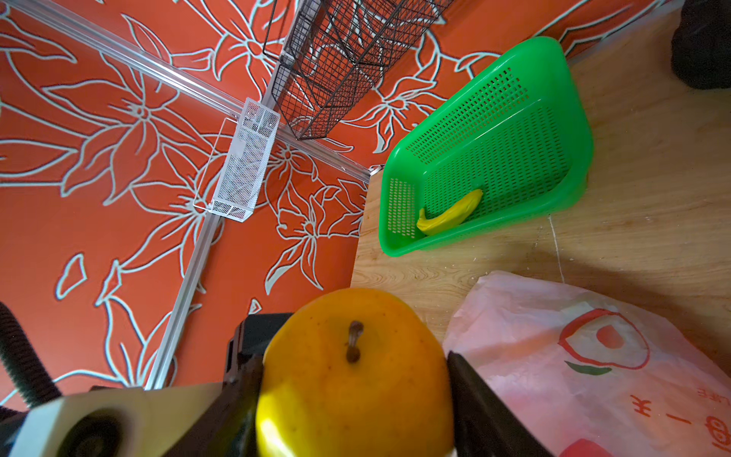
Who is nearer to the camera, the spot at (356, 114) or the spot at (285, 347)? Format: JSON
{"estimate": "spot at (285, 347)"}
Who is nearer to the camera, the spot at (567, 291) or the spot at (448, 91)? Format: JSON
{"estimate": "spot at (567, 291)"}
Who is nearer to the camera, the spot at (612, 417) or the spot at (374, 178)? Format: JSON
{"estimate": "spot at (612, 417)"}
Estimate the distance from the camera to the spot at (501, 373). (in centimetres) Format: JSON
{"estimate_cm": 24.7}
